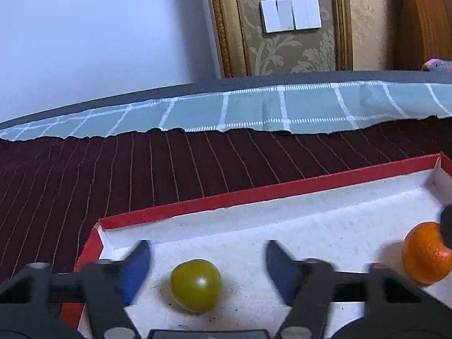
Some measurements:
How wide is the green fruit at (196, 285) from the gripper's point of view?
Approximately 0.03m.
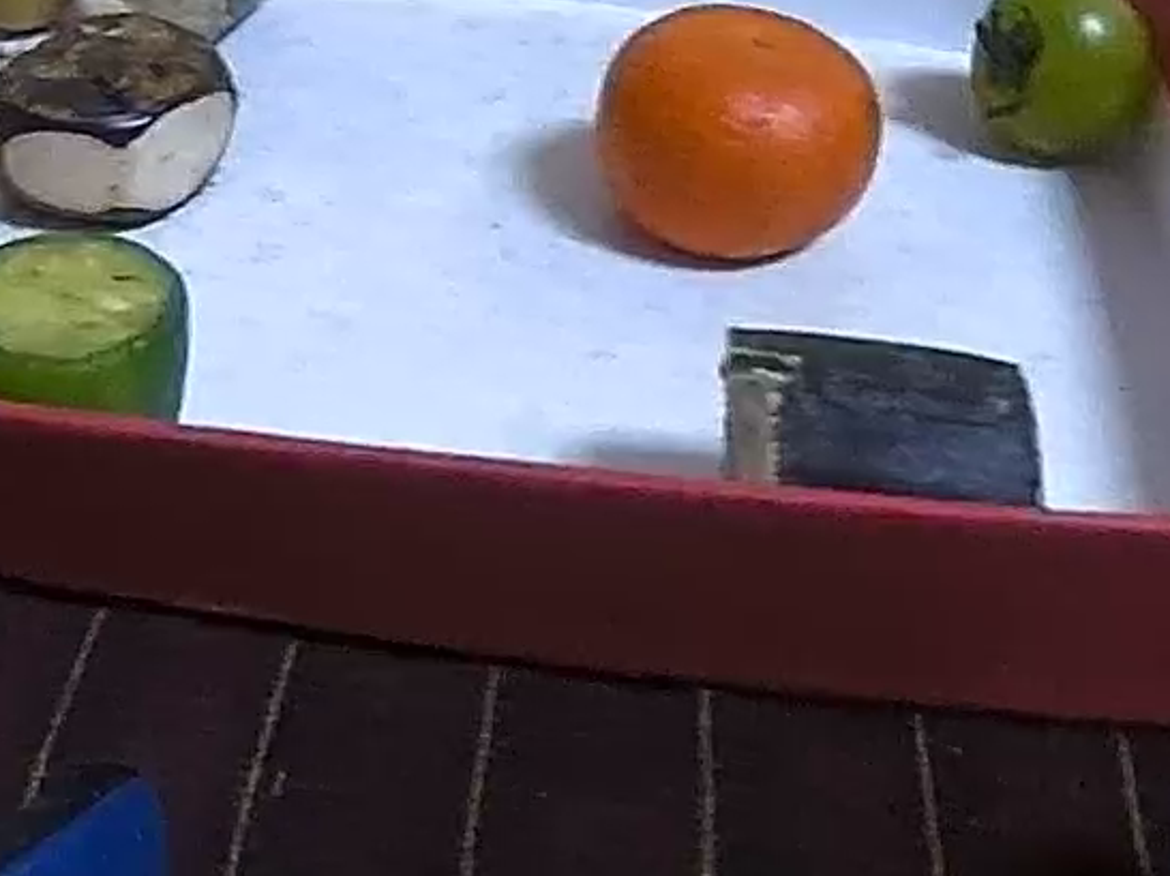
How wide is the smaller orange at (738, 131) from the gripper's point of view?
Approximately 0.04m.
